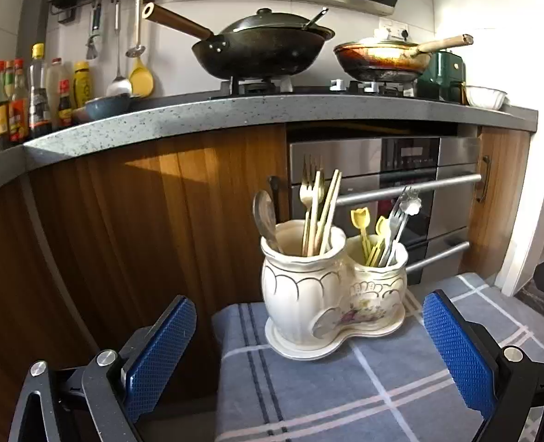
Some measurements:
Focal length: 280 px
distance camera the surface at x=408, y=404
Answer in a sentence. It's roughly 23.2 cm from the lens.
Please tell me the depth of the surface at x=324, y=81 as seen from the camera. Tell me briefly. About 100.3 cm from the camera.
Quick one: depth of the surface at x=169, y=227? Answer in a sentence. I'd say 45.9 cm.
